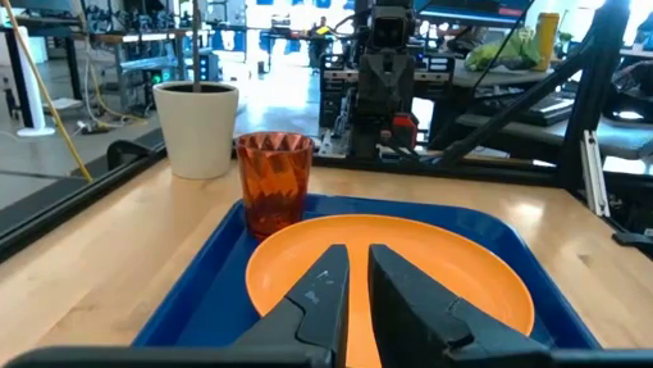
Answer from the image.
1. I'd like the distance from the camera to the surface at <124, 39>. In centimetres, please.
461cm.
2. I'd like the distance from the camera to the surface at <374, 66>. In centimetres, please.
55cm.
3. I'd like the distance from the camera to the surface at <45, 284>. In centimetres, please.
38cm.
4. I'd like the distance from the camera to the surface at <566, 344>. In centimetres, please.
32cm.
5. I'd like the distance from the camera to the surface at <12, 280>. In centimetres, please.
38cm.
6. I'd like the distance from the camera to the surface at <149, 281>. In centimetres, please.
39cm.
